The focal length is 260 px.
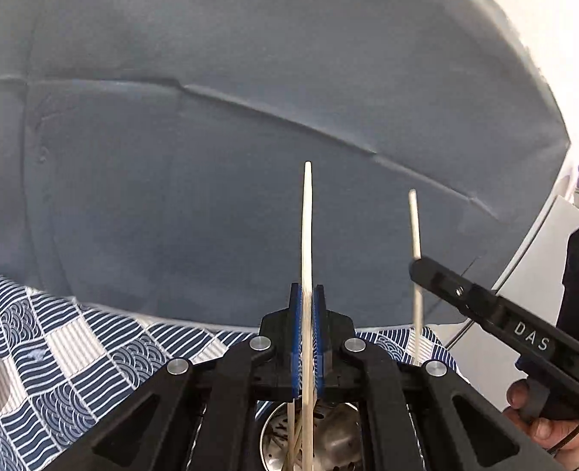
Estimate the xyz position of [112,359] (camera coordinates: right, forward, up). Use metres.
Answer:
(-0.235, 0.262, -0.164)

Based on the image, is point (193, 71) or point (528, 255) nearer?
point (193, 71)

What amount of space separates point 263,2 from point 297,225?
0.781 feet

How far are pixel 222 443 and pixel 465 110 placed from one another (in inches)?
14.95

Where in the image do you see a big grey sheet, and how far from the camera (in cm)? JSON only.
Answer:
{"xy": [219, 119], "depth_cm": 21.3}

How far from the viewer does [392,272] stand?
1.304 ft

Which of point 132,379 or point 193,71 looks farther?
point 132,379

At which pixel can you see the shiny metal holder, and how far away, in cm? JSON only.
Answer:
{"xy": [340, 432], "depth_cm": 17.7}

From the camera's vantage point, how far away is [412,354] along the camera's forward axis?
468 mm

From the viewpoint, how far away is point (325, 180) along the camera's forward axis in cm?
27.4

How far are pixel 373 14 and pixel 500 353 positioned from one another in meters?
0.893

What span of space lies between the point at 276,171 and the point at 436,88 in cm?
20.9

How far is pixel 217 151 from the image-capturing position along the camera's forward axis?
23.1 cm

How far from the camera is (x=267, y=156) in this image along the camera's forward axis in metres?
0.245

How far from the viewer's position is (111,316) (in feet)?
1.019

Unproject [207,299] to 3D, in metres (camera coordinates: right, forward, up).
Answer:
(-0.113, 0.343, -0.088)

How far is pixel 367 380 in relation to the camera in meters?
0.063

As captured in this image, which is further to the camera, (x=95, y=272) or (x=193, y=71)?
(x=95, y=272)

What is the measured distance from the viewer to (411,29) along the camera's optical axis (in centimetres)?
18.9
